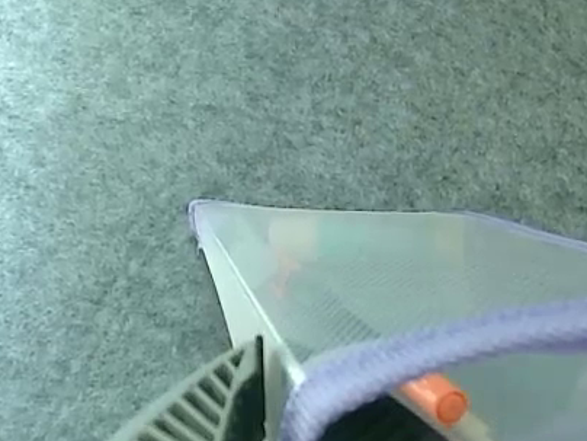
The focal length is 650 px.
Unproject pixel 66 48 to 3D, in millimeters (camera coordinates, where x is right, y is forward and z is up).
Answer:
(-105, 312, 79)

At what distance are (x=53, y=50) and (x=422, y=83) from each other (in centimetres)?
18.4

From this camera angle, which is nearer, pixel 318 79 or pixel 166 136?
pixel 166 136

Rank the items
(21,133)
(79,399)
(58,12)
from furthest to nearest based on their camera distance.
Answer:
(58,12), (21,133), (79,399)

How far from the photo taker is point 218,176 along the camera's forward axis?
0.31 meters

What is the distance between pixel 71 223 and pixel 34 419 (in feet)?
0.27

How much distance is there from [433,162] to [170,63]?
0.14 metres

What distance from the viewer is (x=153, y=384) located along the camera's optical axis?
26.9 centimetres

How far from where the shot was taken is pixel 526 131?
35.9cm

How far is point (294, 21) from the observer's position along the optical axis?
348 mm

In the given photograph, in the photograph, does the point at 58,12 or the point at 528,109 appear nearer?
the point at 58,12

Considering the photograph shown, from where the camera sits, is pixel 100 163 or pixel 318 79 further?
pixel 318 79

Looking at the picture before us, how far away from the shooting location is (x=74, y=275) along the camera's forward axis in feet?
0.91

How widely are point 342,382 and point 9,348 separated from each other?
198 millimetres

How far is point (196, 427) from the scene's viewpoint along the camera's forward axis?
106mm

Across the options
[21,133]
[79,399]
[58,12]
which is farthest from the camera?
[58,12]

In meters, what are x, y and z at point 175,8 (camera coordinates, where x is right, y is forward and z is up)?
(-0.058, 0.334, 0.105)

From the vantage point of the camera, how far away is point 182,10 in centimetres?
33.4

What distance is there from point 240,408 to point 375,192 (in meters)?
0.22

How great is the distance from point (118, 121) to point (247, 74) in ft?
0.22

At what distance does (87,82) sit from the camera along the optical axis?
309mm

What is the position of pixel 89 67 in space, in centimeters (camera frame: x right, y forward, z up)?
(-9.4, 31.2, 7.0)

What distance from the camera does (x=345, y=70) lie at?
1.130 ft
